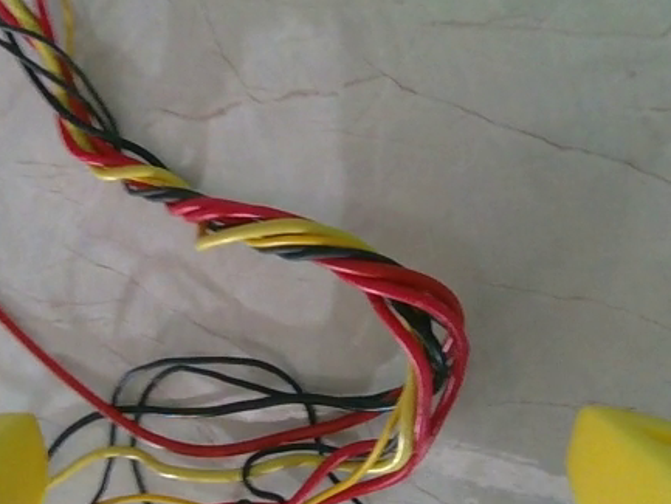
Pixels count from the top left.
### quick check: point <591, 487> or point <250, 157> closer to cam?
point <591, 487>

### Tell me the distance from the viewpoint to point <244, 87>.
about 15.9 centimeters

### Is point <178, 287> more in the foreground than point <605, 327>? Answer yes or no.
no

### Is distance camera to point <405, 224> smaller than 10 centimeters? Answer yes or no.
no

